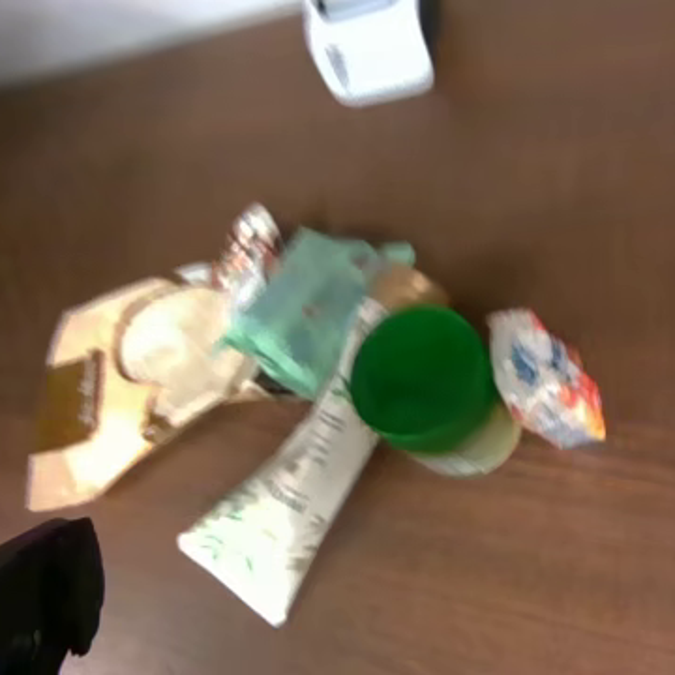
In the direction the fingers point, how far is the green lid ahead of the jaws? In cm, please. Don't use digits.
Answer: seventeen centimetres
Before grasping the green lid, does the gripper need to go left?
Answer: no
